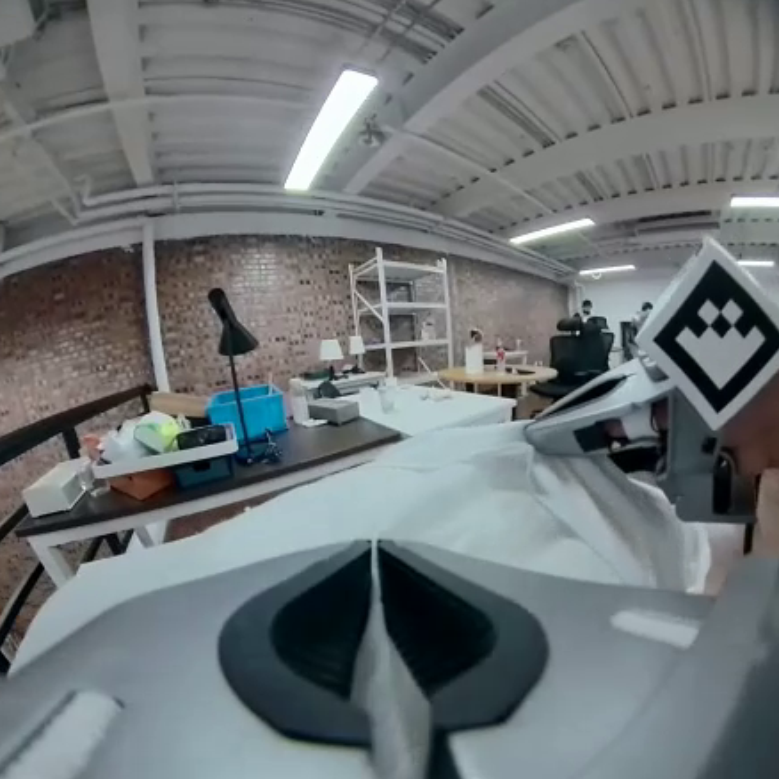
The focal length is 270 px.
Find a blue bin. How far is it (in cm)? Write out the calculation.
Pixel: (264, 411)
Endpoints: (212, 421), (283, 407)
Apparent span = sqrt((283 - 212)**2 + (421 - 407)**2) = 72 px
Real span ~ 27.7 cm
Distance = focal length * real span / apparent span = 270 * 27.7 / 72 = 103.9 cm
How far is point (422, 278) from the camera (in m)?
3.43
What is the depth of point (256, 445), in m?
0.88
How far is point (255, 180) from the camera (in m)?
2.20
